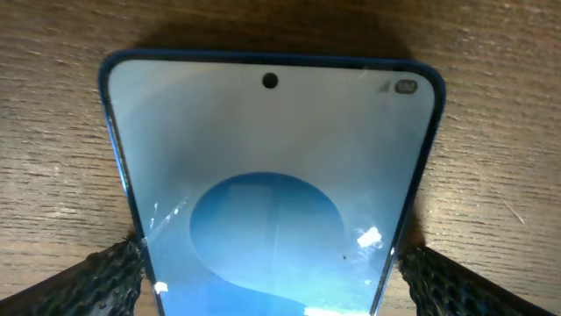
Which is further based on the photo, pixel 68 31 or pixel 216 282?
pixel 216 282

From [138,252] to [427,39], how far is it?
102mm

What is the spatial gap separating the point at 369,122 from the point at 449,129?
2.7cm

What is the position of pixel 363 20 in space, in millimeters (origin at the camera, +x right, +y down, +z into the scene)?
(18, -30, 62)

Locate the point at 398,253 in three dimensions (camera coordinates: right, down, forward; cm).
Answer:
(3.9, 3.2, 9.5)

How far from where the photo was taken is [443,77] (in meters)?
0.068

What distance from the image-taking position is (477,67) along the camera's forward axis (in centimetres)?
6.7

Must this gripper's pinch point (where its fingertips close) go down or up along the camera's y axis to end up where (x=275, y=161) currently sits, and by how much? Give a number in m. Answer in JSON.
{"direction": "up", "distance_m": 0.033}

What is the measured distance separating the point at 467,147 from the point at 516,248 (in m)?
0.046

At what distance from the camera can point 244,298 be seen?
93mm

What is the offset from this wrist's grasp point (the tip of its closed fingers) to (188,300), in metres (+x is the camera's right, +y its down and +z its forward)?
(-0.030, 0.014, 0.000)

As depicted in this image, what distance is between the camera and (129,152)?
0.068 meters

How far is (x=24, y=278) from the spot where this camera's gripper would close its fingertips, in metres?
0.094

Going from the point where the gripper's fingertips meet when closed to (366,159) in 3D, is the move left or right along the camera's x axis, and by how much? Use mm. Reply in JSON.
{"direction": "right", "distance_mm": 21}

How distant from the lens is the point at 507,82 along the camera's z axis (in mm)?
69

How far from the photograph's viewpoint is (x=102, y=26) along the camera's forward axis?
0.209 feet

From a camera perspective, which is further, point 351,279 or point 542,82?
point 351,279

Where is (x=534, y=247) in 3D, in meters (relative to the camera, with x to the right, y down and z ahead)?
(0.084, 0.029, 0.094)

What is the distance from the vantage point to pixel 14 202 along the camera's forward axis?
87 millimetres

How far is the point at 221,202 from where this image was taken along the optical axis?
75 millimetres

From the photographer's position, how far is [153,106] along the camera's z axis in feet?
0.204

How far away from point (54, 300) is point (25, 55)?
0.057 m

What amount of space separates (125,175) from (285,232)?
44 mm

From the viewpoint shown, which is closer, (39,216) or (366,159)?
(366,159)

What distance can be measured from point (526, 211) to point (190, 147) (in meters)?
0.100
